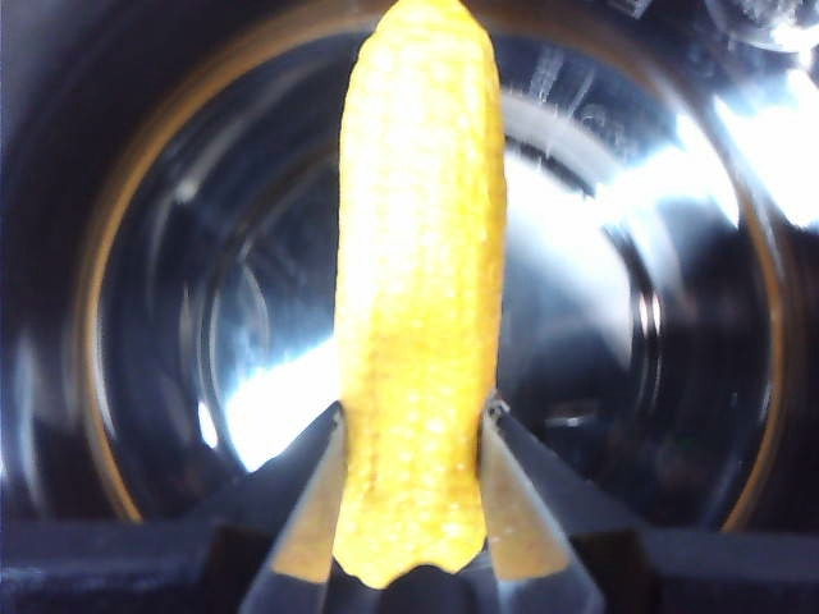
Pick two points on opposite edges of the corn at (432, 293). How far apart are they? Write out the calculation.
Actual span ≈ 3.3 cm
Edge pixels: (337, 291), (499, 296)
Span in pixels = √((499 − 337)² + (296 − 291)²) = 162 px
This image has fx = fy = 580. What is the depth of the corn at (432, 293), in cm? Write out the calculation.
Distance = focal length × actual span ÷ span in pixels = 580 × 3.3 ÷ 162 = 11.8 cm
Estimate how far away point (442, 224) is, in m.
0.110
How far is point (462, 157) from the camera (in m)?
0.110
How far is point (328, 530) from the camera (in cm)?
10.7
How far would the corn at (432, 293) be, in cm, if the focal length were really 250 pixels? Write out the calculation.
Distance = focal length × actual span ÷ span in pixels = 250 × 3.3 ÷ 162 = 5.1 cm
